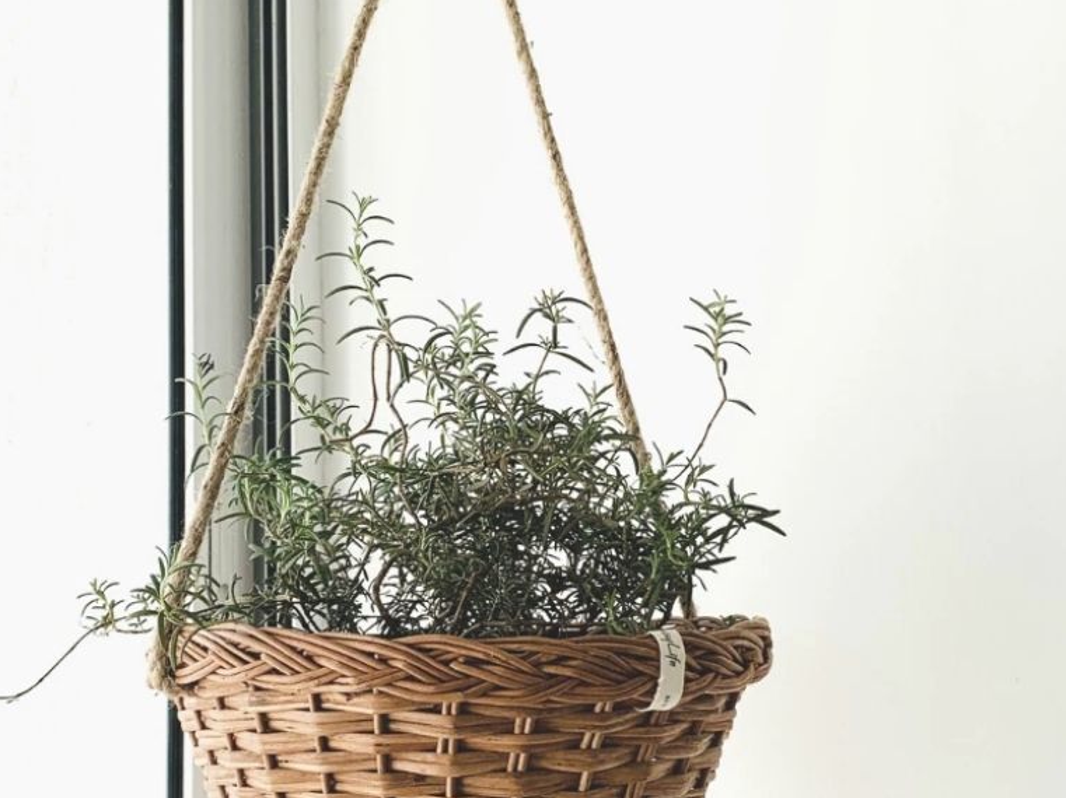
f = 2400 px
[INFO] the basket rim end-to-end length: 0.249m.
